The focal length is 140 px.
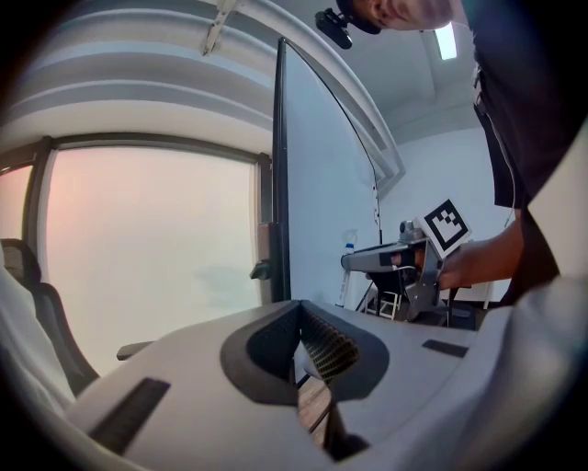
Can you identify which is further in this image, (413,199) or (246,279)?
(413,199)

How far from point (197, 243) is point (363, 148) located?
4.135 ft

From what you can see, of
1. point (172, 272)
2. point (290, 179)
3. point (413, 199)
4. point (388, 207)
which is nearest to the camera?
point (290, 179)

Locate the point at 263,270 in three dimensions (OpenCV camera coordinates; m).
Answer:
(-0.039, 0.043, 0.156)

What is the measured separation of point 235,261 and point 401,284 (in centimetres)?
95.3

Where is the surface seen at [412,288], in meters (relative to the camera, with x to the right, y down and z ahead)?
(0.181, 0.085, 0.173)

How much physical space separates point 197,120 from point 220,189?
455 mm

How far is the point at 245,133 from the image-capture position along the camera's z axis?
2.439 ft

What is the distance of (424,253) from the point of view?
16.1 cm

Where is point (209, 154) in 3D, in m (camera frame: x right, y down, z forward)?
(-0.610, -0.559, 0.797)

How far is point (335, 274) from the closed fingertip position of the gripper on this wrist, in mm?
212

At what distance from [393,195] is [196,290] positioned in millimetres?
2589

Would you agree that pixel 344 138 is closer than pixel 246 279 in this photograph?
Yes

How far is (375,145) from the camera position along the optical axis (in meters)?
1.189

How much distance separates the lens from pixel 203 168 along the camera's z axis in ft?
2.584

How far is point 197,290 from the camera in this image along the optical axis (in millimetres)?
740

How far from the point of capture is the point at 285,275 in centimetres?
17.5

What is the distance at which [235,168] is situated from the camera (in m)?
0.939

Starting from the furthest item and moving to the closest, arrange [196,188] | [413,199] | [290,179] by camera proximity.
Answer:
1. [413,199]
2. [196,188]
3. [290,179]

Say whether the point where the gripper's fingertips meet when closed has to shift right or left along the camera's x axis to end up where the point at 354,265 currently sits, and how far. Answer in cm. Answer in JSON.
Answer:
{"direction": "right", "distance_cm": 8.3}

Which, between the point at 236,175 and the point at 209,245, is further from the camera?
the point at 236,175

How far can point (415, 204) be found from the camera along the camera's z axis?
161.3 centimetres

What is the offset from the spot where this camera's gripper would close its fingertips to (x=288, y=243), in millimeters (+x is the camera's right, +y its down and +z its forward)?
(-19, -41, 84)

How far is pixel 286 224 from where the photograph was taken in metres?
0.189

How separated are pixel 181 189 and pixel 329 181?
90.3 cm

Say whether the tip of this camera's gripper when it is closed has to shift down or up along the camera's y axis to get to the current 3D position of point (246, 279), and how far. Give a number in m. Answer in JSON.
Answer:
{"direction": "down", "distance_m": 0.280}

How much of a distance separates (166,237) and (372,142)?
1850 millimetres
